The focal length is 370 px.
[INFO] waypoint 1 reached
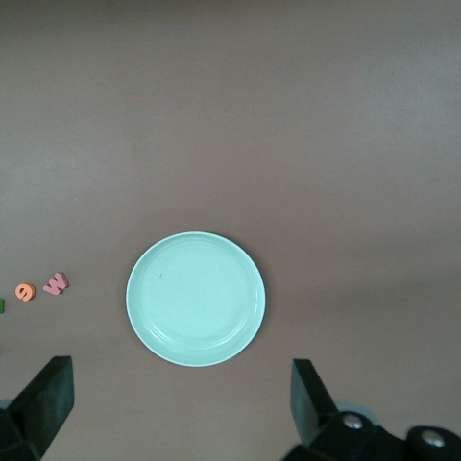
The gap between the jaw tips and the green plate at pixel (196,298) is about 0.39 metres.
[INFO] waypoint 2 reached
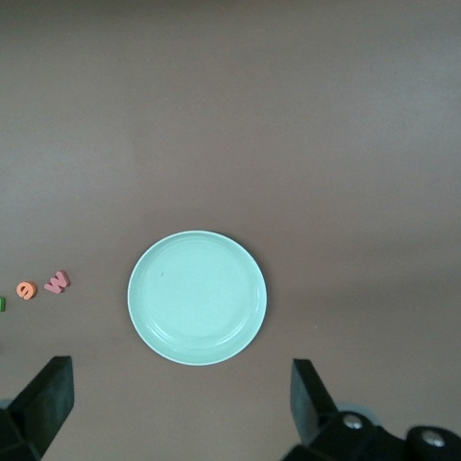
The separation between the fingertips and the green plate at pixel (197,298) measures 0.39 metres.
